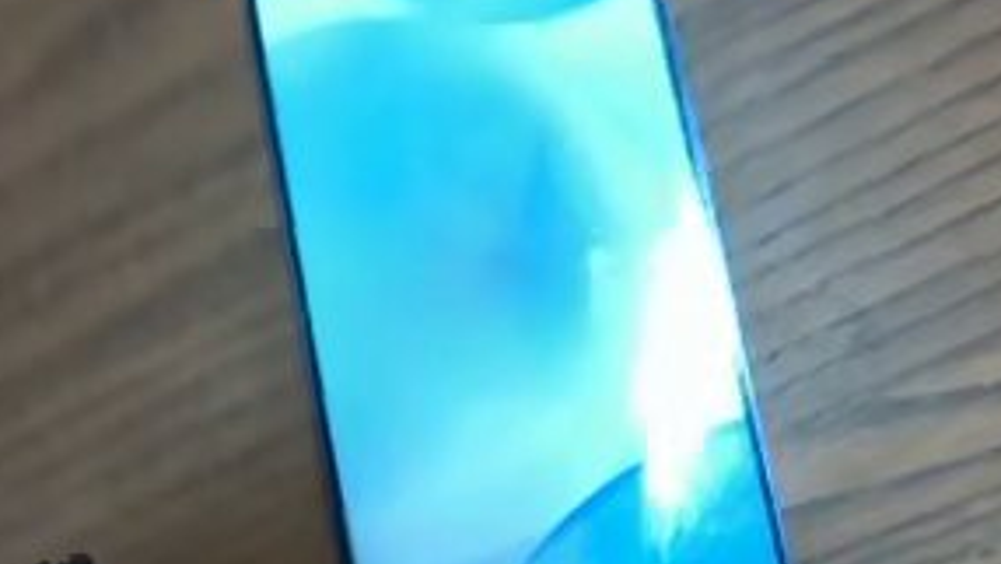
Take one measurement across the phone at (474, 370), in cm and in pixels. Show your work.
Actual span ≈ 7.5 cm
Opposite edges: (319, 402), (738, 318)
Apparent span = √((738 − 319)² + (402 − 318)²) = 427 px
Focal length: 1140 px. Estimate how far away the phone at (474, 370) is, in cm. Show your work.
Depth = focal length × actual span ÷ apparent span = 1140 × 7.5 ÷ 427 = 20.0 cm
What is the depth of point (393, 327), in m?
0.200
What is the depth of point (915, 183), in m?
0.220
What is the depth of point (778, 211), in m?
0.217
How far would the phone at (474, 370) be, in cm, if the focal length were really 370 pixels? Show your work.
Depth = focal length × actual span ÷ apparent span = 370 × 7.5 ÷ 427 = 6.5 cm
